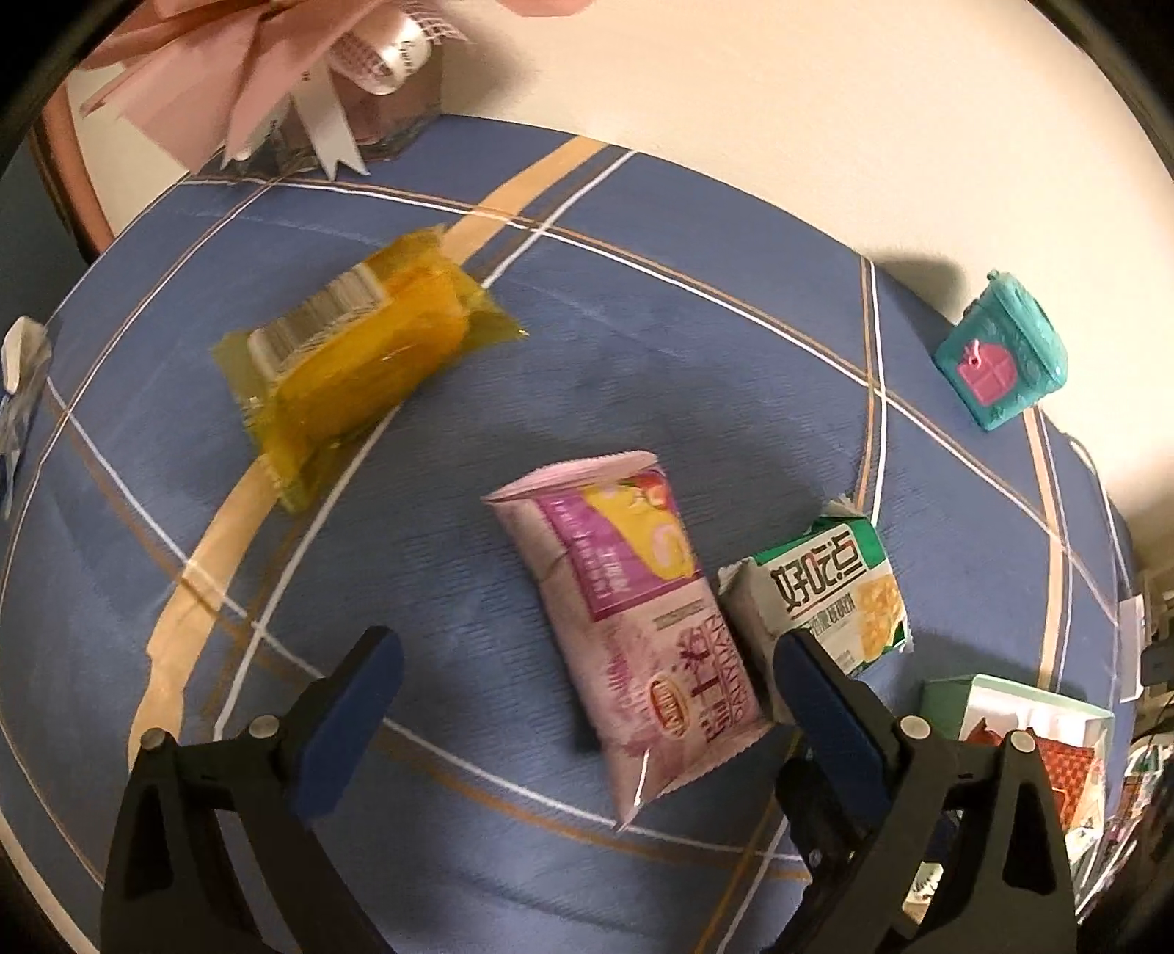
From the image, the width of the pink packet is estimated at 4 centimetres.
